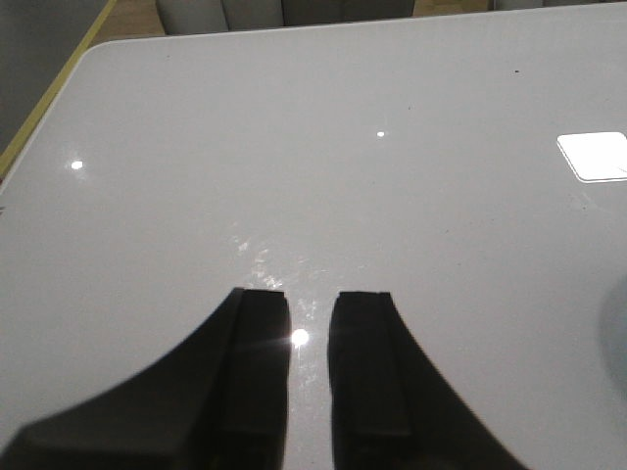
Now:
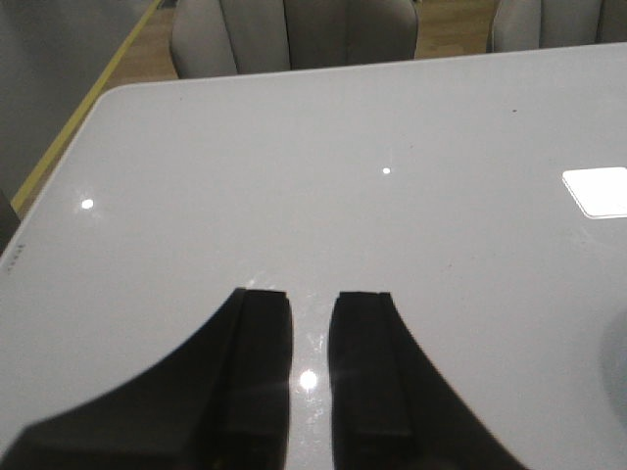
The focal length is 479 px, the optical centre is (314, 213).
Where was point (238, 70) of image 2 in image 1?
[228, 27]
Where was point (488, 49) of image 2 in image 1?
[489, 6]
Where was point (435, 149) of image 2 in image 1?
[433, 111]
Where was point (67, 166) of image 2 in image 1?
[49, 127]
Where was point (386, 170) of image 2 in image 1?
[381, 134]
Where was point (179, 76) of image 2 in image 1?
[166, 33]
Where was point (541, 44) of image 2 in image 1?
[544, 3]
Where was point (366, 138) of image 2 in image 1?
[362, 100]
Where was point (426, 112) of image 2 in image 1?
[424, 72]
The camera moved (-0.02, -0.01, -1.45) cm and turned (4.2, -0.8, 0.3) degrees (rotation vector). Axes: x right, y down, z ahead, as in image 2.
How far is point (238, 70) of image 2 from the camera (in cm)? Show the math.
Match in image 1: (228, 27)
Lens distortion: small
Corrected for the turn = (228, 27) rotated by (-4.2, 0.8, -0.3) degrees = (236, 67)
Shift in y = 67 - 70 = -3 px, too small to triangulate
Estimated depth ≈ 100.3 cm
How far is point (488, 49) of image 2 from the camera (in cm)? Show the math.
Match in image 1: (489, 6)
Lens distortion: small
Corrected for the turn = (489, 6) rotated by (-4.2, 0.8, -0.3) degrees = (491, 45)
Shift in y = 45 - 49 = -4 px, too small to triangulate
Estimated depth ≈ 87.2 cm
